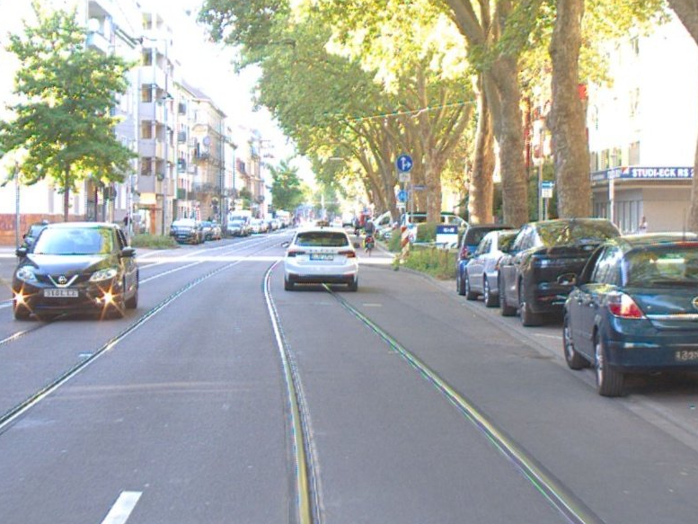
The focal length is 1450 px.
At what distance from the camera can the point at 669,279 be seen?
13.1 meters

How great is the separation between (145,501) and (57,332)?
44.6 ft

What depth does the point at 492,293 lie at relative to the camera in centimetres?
2782

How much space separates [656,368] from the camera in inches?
509

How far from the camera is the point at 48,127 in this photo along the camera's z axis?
58.8 meters

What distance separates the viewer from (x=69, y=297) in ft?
76.3

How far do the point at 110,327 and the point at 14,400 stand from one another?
890 centimetres

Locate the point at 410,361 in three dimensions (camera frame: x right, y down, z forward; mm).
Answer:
(709, 1093, 16732)

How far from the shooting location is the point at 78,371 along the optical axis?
1574 centimetres

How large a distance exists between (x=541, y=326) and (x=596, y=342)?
8555mm

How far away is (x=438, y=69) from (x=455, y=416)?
200ft

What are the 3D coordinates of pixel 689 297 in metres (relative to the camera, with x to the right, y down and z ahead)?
(3.05, 0.30, 12.98)

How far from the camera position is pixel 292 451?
998 centimetres

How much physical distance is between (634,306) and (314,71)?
65.0 meters

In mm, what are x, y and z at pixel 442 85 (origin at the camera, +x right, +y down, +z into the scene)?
(4981, -8921, 76715)

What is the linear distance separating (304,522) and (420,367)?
857cm

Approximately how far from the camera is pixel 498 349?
1838cm

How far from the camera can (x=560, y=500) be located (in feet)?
27.5
